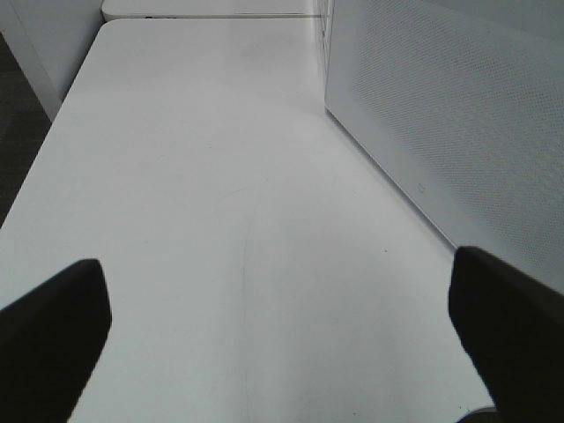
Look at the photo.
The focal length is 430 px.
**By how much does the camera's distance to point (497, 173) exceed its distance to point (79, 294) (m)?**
0.222 m

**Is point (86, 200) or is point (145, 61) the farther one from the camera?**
point (145, 61)

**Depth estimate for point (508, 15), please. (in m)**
0.275 m

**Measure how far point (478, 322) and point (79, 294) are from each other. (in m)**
0.098 m

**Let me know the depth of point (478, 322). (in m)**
0.109 m

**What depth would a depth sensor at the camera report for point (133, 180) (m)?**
0.479 m

